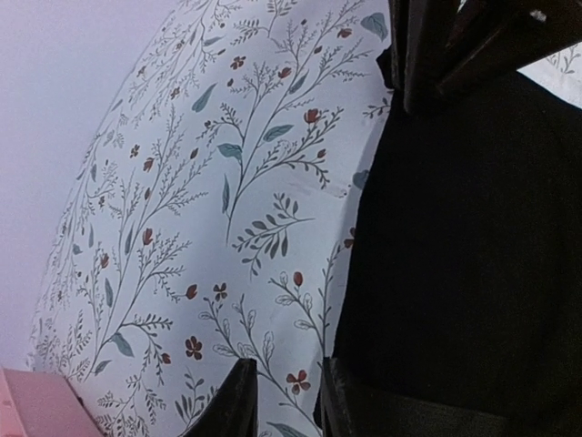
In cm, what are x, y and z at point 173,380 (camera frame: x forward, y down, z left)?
(19.1, 11.9, 8.3)

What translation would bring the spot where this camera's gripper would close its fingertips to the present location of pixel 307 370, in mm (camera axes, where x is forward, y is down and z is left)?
(57, 32, -10)

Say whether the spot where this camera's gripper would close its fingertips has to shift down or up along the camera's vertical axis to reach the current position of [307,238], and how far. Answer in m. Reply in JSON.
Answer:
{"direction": "up", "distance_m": 0.038}

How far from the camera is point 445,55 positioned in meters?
0.08

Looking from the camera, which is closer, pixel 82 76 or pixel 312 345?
pixel 312 345

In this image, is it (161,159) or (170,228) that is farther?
(161,159)

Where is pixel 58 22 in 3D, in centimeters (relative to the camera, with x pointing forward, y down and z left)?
(27.0, -24.7, 29.6)

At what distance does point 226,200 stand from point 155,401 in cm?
16.5

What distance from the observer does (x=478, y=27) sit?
7.8 centimetres

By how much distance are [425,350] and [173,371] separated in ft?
0.56

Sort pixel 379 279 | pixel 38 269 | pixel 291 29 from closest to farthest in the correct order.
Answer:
pixel 379 279
pixel 291 29
pixel 38 269

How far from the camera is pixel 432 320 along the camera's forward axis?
4.74 inches

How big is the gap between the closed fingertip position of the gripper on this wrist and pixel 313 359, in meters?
0.06

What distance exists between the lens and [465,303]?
0.377 feet

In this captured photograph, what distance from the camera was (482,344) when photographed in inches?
4.15

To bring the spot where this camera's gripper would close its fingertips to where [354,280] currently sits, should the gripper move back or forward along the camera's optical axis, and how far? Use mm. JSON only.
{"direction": "forward", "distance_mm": 54}

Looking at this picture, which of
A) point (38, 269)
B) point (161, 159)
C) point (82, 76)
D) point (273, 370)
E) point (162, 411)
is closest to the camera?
point (273, 370)

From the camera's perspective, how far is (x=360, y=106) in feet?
0.59

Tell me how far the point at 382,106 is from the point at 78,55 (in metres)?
0.39

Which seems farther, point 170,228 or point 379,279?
point 170,228

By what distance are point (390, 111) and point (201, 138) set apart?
0.505 feet

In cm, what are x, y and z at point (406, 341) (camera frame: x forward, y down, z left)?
(12.4, 5.7, -5.2)

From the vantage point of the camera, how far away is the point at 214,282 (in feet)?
0.65

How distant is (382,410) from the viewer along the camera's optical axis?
0.12 metres

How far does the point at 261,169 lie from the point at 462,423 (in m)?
0.18

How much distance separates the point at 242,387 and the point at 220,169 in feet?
0.57

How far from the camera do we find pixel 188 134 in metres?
0.26
